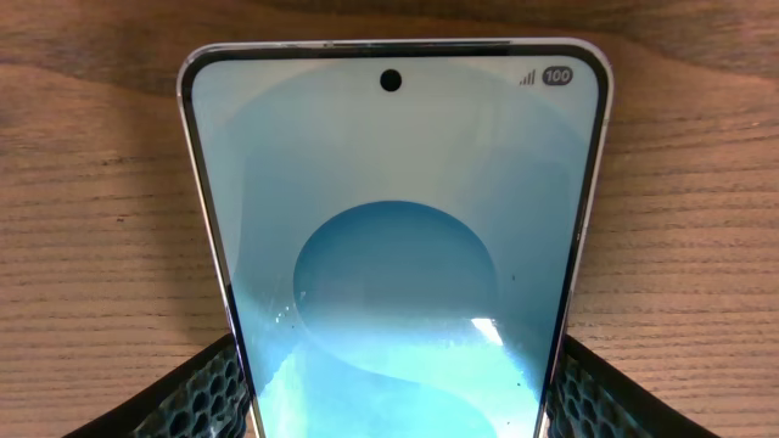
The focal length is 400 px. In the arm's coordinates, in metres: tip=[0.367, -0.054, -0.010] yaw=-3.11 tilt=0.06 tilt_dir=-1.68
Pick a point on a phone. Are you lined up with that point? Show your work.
Phone: at (396, 156)
Going straight down, the gripper lands at: (388, 359)
Offset right in the image ≈ 0.002 m
Offset up in the image ≈ 0.051 m
Image right, in the arm's axes = (cos(yaw), sin(yaw)) = (cos(-3.11), sin(-3.11)) = (-1.000, -0.032)
Image up, in the arm's axes = (-sin(yaw), cos(yaw)) = (0.032, -1.000)
Move = offset right · image right + offset up · image up = 0.002 · (-1.000, -0.032) + 0.051 · (0.032, -1.000) = (0.000, -0.051) m
New position = tip + move = (0.367, -0.054) + (0.000, -0.051) = (0.367, -0.105) m
Distance to move = √(0.000² + (-0.051)²) = 0.051 m
Lined up (within 0.02 m)? 0.051 ≥ 0.02, so no
